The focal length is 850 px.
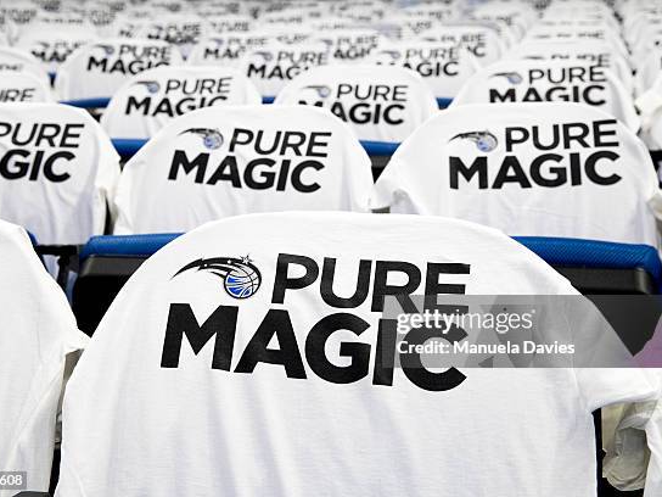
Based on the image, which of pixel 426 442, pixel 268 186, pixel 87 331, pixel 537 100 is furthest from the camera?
pixel 537 100

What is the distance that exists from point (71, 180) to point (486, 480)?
1536 mm

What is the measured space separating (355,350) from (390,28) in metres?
5.28

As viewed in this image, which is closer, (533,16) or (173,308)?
(173,308)

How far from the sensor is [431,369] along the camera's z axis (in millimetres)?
1248

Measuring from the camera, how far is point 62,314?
136 cm

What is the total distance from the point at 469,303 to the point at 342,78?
6.40ft

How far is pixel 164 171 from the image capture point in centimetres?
223

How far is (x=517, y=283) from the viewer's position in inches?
50.5

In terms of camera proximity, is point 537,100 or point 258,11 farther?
point 258,11

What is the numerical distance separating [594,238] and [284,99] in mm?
1391

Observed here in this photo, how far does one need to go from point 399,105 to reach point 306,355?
190cm

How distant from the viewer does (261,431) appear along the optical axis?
48.4 inches

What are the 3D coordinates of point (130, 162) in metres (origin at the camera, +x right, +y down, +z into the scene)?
(-0.53, -0.23, 2.26)

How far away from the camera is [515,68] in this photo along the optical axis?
9.79 feet

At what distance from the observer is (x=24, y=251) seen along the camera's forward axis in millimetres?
1419

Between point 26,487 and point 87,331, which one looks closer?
point 26,487

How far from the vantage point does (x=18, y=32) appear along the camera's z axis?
21.4 ft

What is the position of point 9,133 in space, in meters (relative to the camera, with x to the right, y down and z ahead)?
(-0.90, -0.32, 2.38)

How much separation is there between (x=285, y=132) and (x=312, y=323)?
1.07 metres

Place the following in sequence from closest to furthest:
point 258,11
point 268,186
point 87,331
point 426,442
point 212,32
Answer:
point 426,442 → point 87,331 → point 268,186 → point 212,32 → point 258,11

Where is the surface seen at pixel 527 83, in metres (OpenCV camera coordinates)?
(0.67, -0.56, 2.93)

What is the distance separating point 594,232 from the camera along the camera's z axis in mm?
2041
